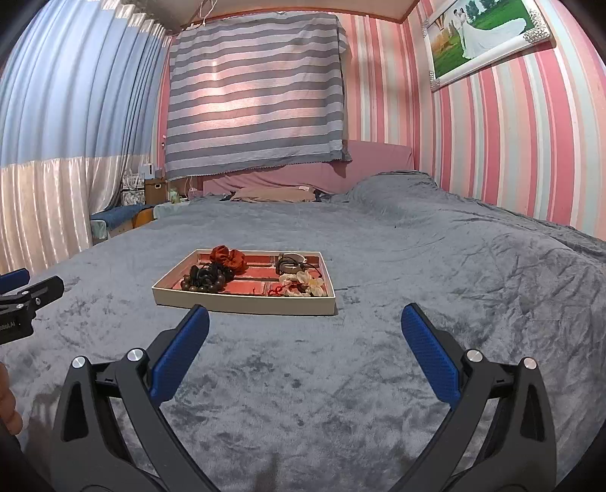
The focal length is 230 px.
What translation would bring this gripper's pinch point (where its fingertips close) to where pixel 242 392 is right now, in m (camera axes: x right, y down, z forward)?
(-0.069, 0.134, 0.088)

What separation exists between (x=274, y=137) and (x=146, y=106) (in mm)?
1564

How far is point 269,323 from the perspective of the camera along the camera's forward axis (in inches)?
13.80

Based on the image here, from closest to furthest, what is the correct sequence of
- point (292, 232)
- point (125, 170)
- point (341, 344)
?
1. point (341, 344)
2. point (292, 232)
3. point (125, 170)

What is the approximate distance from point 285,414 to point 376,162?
2136 millimetres

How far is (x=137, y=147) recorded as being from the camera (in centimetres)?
189.6

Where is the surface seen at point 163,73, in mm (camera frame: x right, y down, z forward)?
(-1583, -1906, 1794)

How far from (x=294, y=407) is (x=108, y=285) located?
49.4 cm

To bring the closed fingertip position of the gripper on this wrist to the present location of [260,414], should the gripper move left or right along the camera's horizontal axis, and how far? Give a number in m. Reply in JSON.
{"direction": "left", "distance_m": 0.046}

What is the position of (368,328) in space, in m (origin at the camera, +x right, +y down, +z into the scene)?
(0.102, 0.137, 0.337)

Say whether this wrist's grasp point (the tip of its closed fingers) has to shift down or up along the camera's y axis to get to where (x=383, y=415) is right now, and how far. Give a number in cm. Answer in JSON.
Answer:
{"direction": "down", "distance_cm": 15.1}

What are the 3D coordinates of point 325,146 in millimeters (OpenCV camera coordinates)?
(197, -834, 1947)

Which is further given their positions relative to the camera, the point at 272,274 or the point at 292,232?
the point at 292,232

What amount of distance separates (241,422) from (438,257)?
57.5 cm

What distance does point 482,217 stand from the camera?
0.577 m

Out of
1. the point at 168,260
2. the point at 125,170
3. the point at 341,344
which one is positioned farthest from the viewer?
the point at 125,170

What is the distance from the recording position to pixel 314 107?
1840 millimetres

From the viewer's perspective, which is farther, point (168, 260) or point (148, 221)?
point (148, 221)

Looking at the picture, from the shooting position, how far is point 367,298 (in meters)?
0.429

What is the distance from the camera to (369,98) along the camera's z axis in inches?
76.31

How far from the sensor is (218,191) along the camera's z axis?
6.731 ft

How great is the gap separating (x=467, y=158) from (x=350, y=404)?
5.345 ft

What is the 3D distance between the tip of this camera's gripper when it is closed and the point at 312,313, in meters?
0.262

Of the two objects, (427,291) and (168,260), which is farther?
(168,260)

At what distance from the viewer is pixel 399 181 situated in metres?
1.667

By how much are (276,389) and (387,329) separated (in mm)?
195

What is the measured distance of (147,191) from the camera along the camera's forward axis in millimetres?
1928
